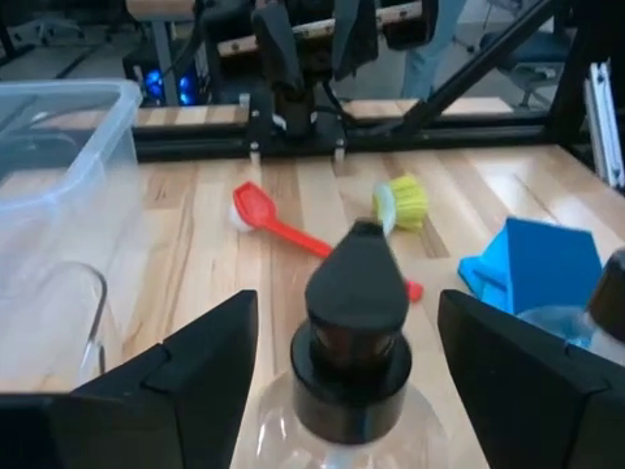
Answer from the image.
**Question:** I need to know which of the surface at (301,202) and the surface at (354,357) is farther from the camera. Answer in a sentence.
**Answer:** The surface at (301,202) lies farther out.

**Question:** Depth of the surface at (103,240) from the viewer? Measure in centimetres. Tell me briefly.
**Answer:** Approximately 27.8 centimetres.

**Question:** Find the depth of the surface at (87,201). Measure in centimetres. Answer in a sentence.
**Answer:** It's 23.7 centimetres away.

